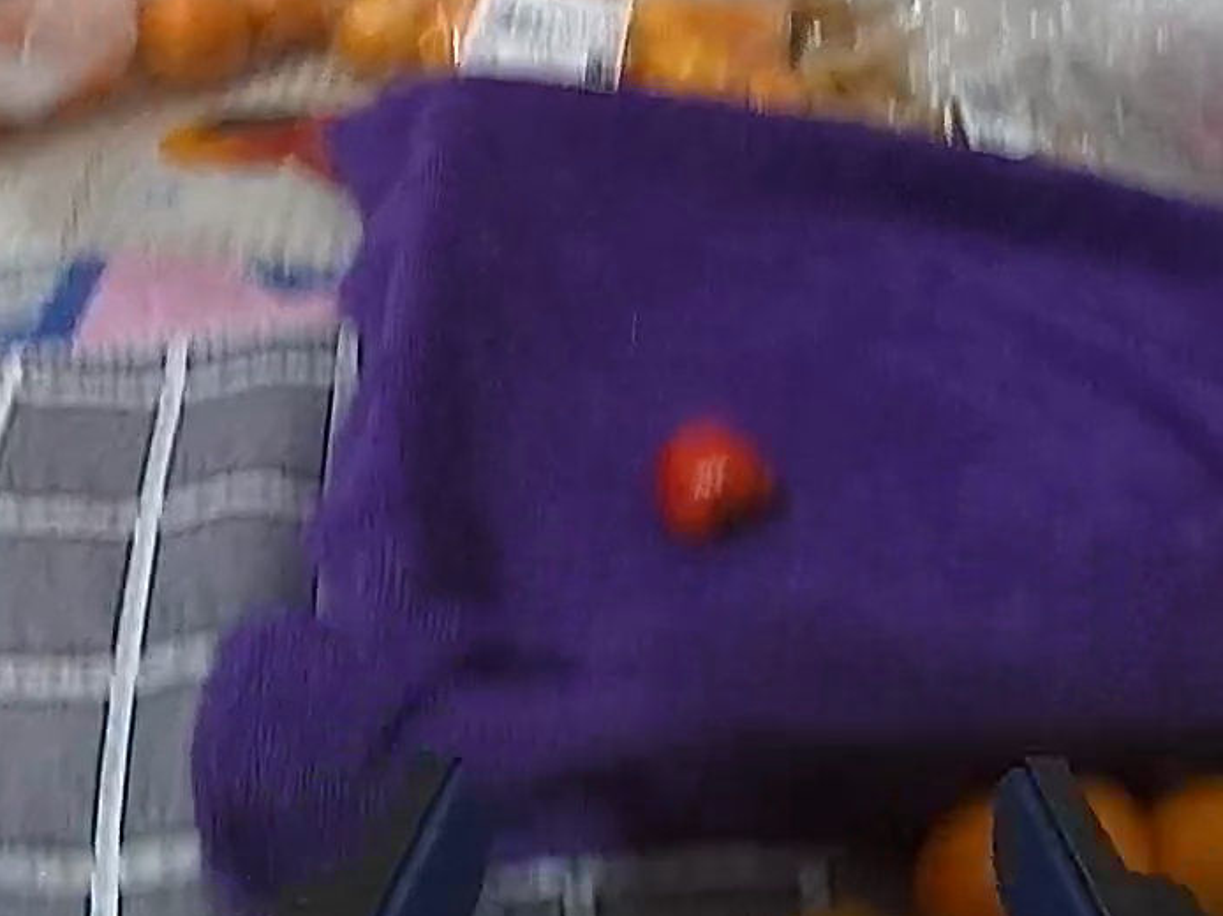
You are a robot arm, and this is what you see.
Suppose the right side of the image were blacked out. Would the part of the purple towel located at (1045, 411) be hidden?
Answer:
yes
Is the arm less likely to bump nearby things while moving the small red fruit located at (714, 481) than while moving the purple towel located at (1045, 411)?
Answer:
yes
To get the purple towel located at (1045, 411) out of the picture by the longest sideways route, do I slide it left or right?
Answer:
left
